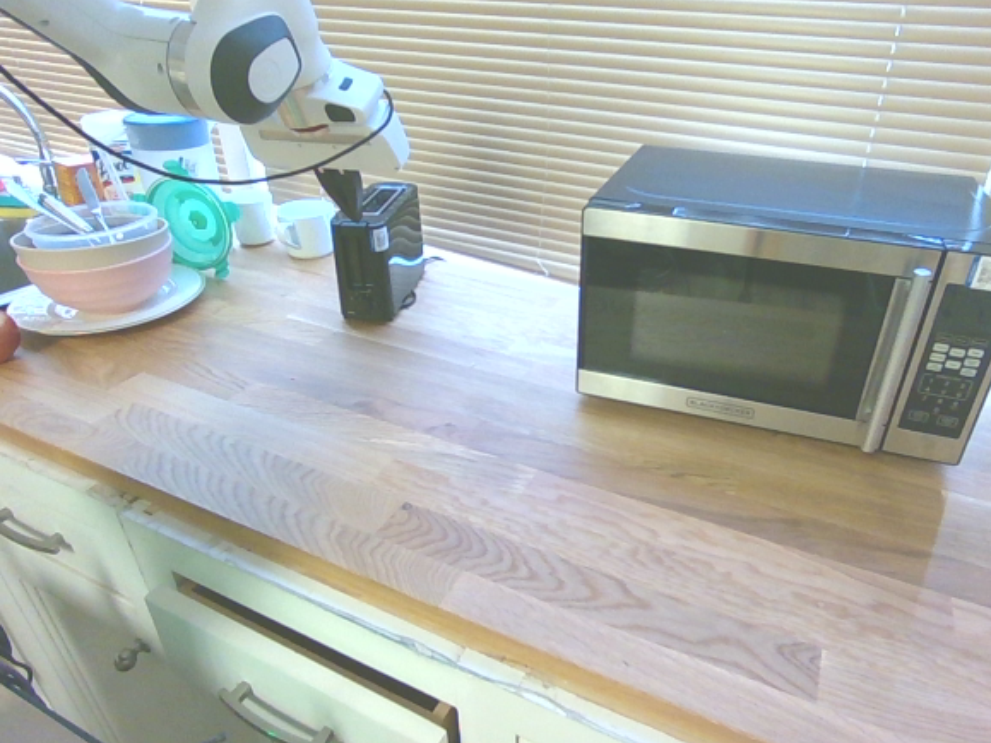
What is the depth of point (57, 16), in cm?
55.4
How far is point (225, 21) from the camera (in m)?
0.594
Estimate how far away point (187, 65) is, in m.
0.593
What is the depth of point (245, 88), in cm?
60.6
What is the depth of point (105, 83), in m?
0.633
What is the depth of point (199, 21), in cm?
59.3
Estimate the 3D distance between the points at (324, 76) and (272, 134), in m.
0.125
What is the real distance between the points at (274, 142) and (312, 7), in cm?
18.2
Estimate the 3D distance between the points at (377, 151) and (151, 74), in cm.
23.3
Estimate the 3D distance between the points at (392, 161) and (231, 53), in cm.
21.9
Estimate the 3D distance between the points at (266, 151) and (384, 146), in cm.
16.4
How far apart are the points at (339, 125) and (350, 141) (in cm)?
3.1
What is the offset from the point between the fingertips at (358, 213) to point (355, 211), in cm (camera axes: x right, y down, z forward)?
0.1, 0.2, -1.9
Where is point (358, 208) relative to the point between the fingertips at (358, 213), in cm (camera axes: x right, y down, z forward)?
0.7, -0.1, -2.6
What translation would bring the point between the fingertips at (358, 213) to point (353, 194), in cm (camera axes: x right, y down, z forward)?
0.6, -1.4, -4.5
